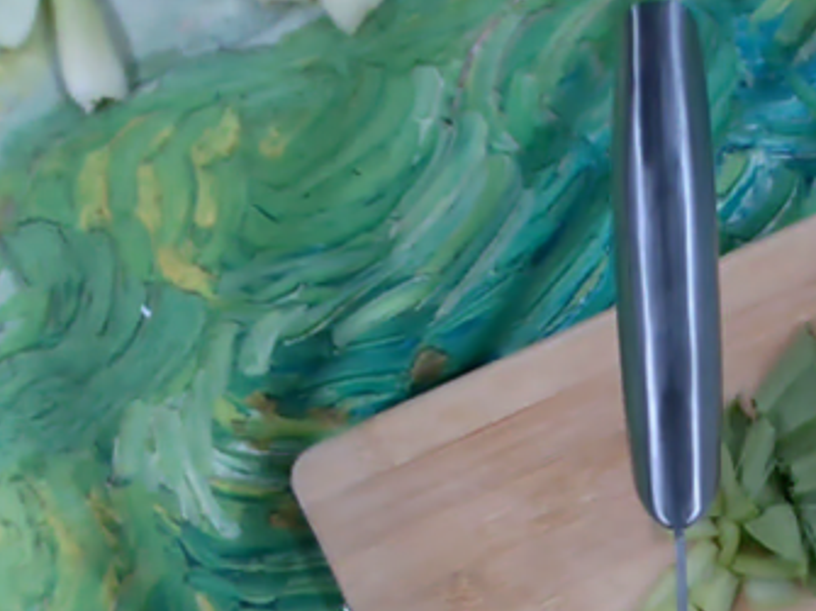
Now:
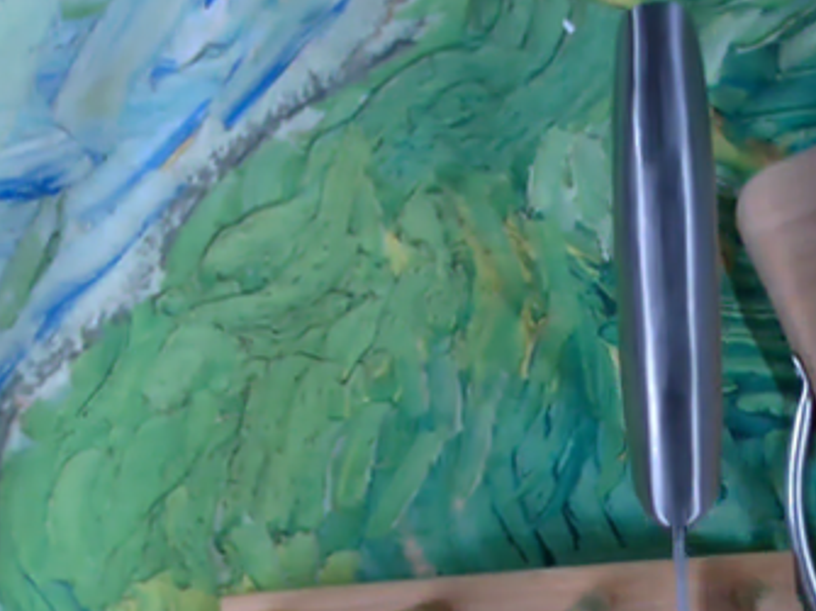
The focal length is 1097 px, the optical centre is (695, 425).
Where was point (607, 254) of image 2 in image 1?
[186, 514]
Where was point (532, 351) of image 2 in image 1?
[115, 609]
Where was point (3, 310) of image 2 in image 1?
out of view
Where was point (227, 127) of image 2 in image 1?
out of view
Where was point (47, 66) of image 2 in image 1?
out of view
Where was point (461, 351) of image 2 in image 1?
out of view
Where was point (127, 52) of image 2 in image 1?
out of view
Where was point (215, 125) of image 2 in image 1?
out of view
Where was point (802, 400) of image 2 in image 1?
out of view
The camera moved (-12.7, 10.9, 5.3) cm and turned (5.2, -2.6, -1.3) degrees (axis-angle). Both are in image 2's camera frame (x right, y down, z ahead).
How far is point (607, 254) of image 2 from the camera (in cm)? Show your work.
In image 1: (186, 514)
Lens distortion: small
Without the rotation = (186, 514) rotated by (-5.2, 2.6, 1.3) degrees = (237, 601)
Disparity in x = 237 - 607 = -370 px
Pixels from centre = 237 - 695 = -458 px
Depth = (focal length · move right - pixels from centre · move ahead) / disparity = (1097 · (-12.7) - (-458) · 5.3) / (-370) = (-13931.9 - (-2427.4)) / (-370) = -11504.5 / (-370) = 31.1 cm
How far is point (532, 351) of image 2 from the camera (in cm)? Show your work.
In image 1: (115, 609)
Lens distortion: small
Without the rotation = (115, 609) rotated by (-5.2, 2.6, 1.3) degrees = (162, 695)
Disparity in x = 162 - 532 = -370 px
Pixels from centre = 162 - 695 = -533 px
Depth = (focal length · move right - pixels from centre · move ahead) / disparity = (1097 · (-12.7) - (-533) · 5.3) / (-370) = (-13931.9 - (-2824.9)) / (-370) = -11107 / (-370) = 30.0 cm
